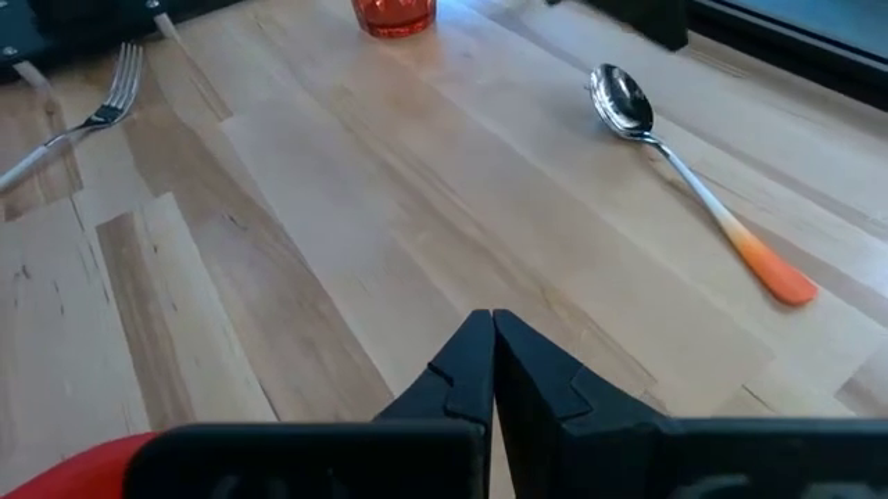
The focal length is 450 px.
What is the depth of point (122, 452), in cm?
15.3
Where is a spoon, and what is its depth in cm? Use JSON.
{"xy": [625, 108], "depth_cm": 26.1}
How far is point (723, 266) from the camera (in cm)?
20.7
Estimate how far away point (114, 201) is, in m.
0.267
